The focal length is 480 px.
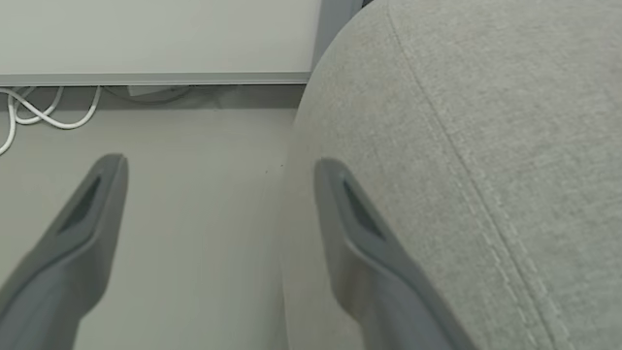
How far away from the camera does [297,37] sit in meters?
0.64

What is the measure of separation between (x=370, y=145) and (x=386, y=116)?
0.052 ft

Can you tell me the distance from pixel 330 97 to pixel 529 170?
134 millimetres

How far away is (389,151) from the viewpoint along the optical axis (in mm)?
220

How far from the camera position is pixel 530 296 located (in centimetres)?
15.2

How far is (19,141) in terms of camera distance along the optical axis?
2.010 feet

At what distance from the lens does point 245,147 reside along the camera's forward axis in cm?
67.0

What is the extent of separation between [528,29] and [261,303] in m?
0.37

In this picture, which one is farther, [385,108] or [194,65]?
[194,65]

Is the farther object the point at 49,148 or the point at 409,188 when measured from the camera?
the point at 49,148

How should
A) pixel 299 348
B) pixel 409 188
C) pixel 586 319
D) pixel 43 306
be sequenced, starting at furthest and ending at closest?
1. pixel 299 348
2. pixel 409 188
3. pixel 586 319
4. pixel 43 306

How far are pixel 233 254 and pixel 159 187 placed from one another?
139 millimetres

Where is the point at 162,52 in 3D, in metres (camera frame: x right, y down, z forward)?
(-0.199, -0.166, 0.612)

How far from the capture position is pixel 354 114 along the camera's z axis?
255 mm

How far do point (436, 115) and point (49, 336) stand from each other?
181 mm

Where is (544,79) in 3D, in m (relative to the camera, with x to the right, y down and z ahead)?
(0.094, -0.039, 0.209)

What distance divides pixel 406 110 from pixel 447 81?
0.071 feet

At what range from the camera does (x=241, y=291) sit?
513mm

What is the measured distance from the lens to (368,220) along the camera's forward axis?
0.295 feet

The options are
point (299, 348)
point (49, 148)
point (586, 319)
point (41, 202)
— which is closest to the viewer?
point (586, 319)

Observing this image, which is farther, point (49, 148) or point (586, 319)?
point (49, 148)

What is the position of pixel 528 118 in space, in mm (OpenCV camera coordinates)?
(82, -22, 195)

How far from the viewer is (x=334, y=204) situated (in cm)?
9.2
